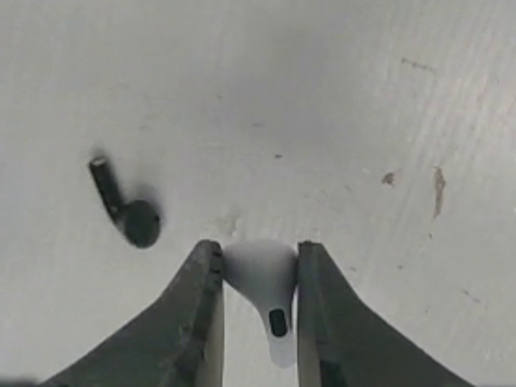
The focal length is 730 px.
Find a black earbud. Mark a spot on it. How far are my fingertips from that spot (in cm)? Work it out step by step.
Where the fingertips would meet: pixel (263, 259), depth ≈ 14.9 cm
Black earbud: pixel (137, 215), depth ≈ 23.1 cm
Forward = object depth - fingertip depth = 23.1 - 14.9 = 8.2 cm
Right of the fingertips ≈ -4.1 cm
Down from the fingertips ≈ -0.4 cm
Total distance = sqrt(forward^2 + right^2 + down^2) = sqrt(8.2^2 + (-4.1)^2 + (-0.4)^2) = 9.2 cm
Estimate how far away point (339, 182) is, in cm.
23.1
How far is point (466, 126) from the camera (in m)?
0.224
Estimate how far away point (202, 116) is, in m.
0.229
